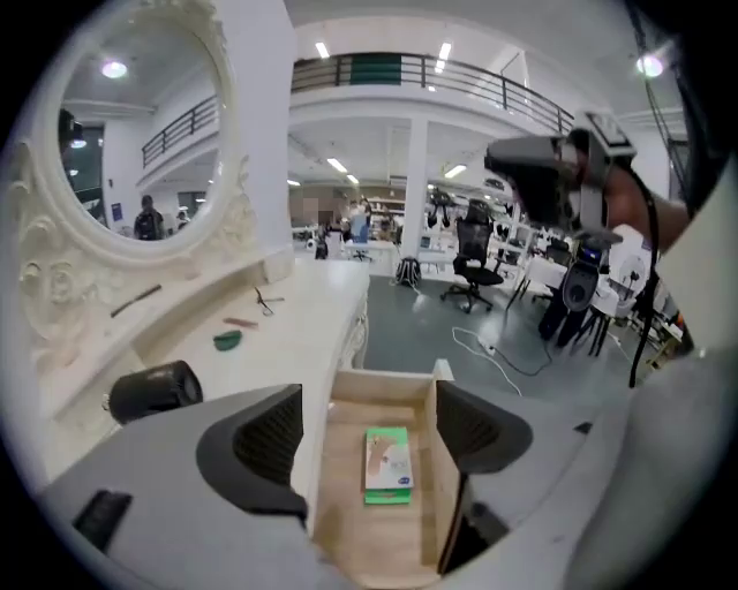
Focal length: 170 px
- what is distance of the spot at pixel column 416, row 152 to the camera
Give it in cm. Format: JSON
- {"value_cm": 195}
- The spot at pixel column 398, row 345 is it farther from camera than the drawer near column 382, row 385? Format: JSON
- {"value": true}
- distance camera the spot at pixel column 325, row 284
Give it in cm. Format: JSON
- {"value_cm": 52}
